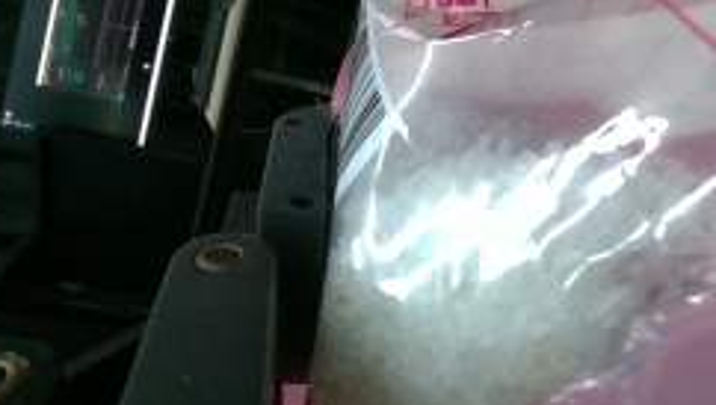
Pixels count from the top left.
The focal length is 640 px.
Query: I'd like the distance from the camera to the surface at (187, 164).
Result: 175.8 cm
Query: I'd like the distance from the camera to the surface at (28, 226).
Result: 215.9 cm
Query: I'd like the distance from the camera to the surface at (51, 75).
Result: 167.3 cm
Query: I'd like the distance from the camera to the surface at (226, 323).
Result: 6.7 cm
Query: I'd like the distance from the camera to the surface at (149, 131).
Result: 177.2 cm
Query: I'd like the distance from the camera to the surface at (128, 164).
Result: 178.0 cm
